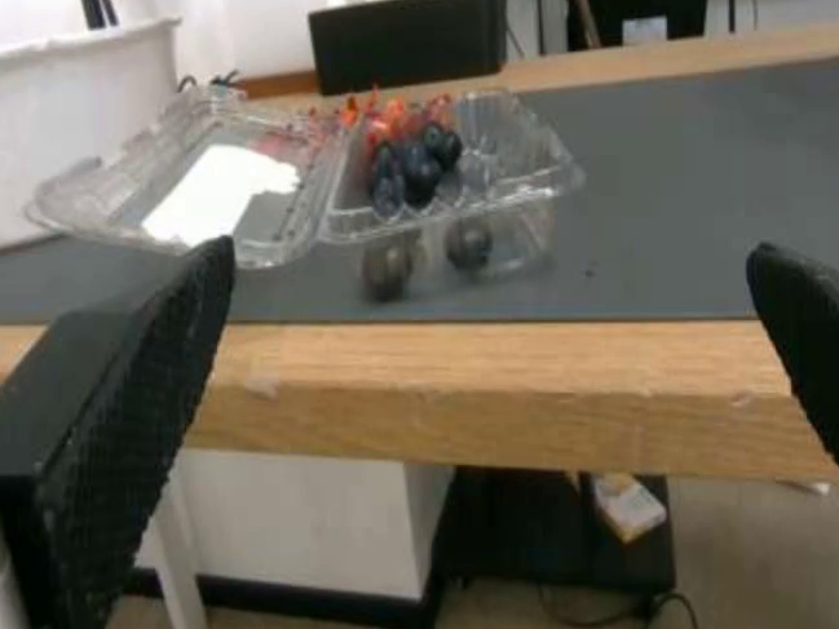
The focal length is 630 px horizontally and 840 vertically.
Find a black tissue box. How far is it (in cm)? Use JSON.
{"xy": [436, 35], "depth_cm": 70.6}
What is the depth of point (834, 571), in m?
1.101
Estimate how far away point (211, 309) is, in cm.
10.7
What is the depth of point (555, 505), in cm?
122.8
